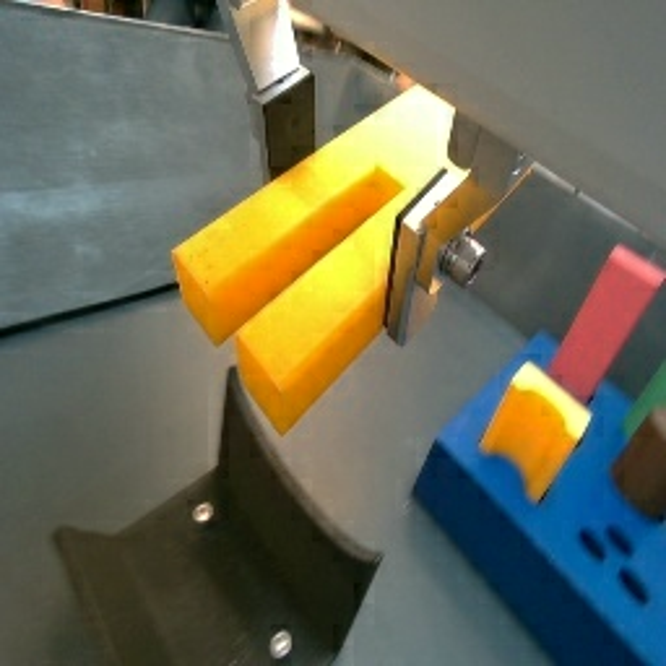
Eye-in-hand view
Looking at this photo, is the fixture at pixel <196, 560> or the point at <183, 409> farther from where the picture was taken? the point at <183, 409>
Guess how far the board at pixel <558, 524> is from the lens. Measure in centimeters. 27.3 cm
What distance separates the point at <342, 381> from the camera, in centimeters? 38.7 cm
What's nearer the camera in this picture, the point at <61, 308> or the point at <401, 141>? the point at <401, 141>
